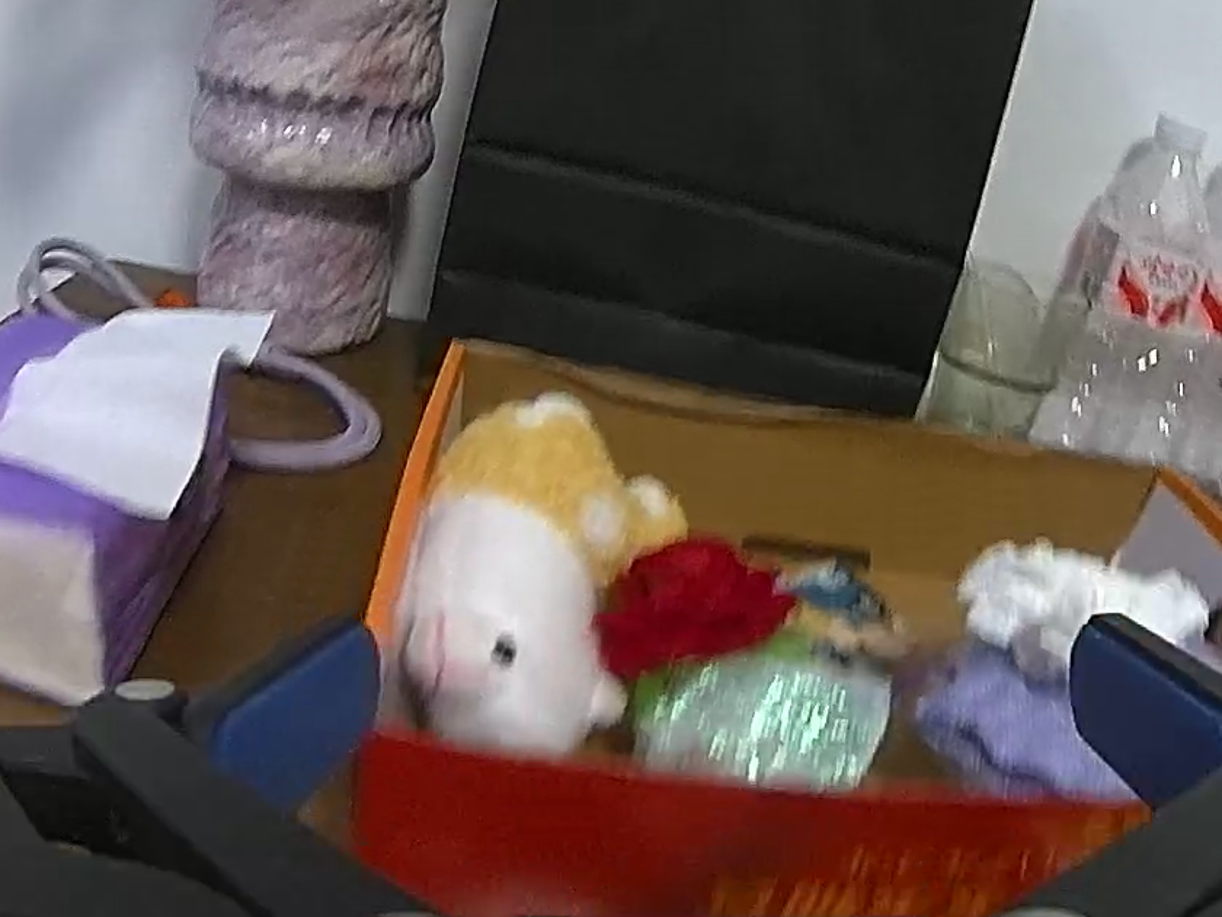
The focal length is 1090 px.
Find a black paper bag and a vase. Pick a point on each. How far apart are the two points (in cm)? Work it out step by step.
Black paper bag: pixel (748, 106), depth ≈ 51.3 cm
Vase: pixel (317, 106), depth ≈ 48.8 cm
Difference across the image ≈ 20.7 cm
Depth difference = 51.3 − 48.8 = 2.5 cm
Distance = √(difference across the image² + depth difference²) = √(20.7² + 2.5²) = 20.9 cm
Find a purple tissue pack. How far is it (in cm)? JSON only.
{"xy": [37, 499], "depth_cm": 25.4}
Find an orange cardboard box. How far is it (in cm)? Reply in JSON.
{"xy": [733, 849], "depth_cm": 23.7}
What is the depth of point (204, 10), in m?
0.582
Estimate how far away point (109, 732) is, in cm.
8.0
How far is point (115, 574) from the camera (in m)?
0.270
